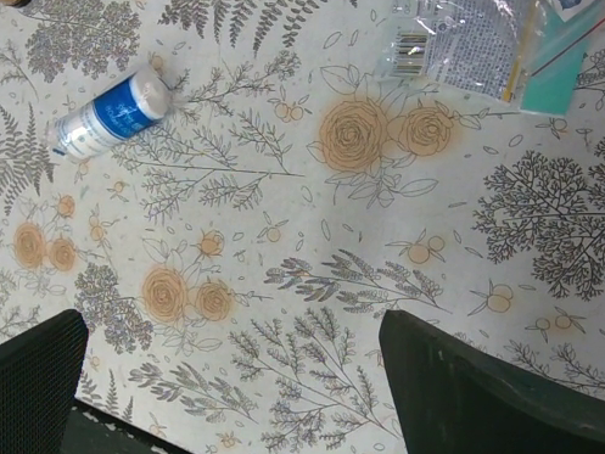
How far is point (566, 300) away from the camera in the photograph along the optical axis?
0.275 metres

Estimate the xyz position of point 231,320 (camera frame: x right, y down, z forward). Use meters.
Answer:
(-0.048, 0.063, 0.349)

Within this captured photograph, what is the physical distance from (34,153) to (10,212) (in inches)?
2.33

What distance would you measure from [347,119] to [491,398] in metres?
0.243

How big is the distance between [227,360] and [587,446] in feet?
1.000

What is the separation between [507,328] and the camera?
286 millimetres

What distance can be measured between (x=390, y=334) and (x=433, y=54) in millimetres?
180

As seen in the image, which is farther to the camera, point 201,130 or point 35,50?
point 35,50

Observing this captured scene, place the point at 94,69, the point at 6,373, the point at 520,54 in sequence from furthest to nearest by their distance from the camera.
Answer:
the point at 94,69 → the point at 520,54 → the point at 6,373

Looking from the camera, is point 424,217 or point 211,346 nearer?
point 424,217

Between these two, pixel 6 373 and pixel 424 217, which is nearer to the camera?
pixel 6 373

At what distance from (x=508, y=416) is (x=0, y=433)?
8.7 centimetres

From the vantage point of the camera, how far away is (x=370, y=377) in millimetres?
314

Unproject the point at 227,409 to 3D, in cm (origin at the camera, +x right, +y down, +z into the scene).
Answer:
(-5.2, 12.5, 35.2)

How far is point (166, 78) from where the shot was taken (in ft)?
1.192

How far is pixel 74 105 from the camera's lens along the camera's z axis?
39.7cm

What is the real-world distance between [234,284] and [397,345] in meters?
0.220

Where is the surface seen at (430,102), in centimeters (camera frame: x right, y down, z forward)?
(6.8, -6.7, 29.8)

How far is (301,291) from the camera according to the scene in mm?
329

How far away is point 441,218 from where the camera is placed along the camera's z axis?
0.297 m

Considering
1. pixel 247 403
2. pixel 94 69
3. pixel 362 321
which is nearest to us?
pixel 362 321

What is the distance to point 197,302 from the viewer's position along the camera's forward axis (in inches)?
14.14

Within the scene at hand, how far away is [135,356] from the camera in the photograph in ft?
1.254
